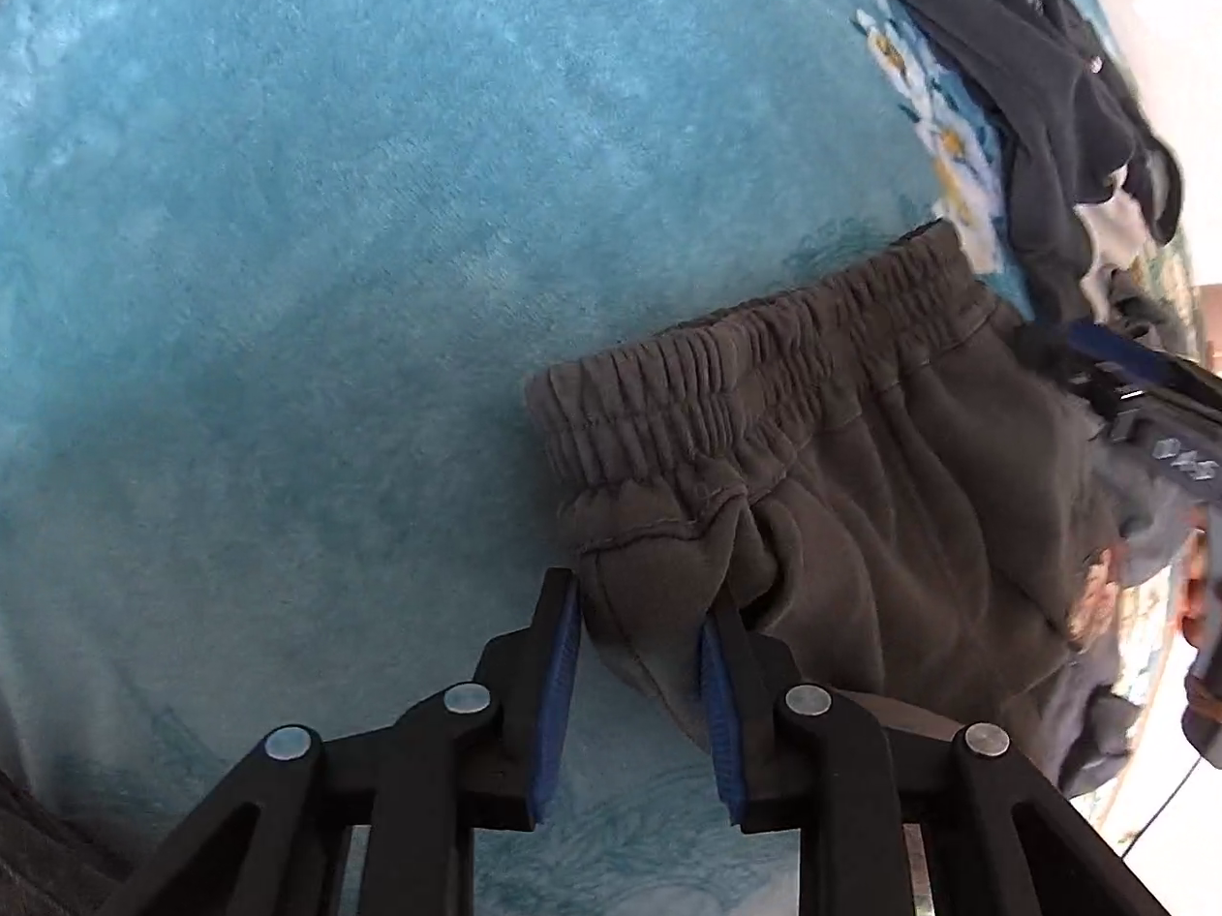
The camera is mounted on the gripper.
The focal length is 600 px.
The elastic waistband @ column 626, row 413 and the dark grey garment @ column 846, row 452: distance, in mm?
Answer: approx 83 millimetres
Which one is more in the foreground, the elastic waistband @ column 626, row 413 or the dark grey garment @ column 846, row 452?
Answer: The elastic waistband.
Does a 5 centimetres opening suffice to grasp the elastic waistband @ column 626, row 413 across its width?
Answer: Yes
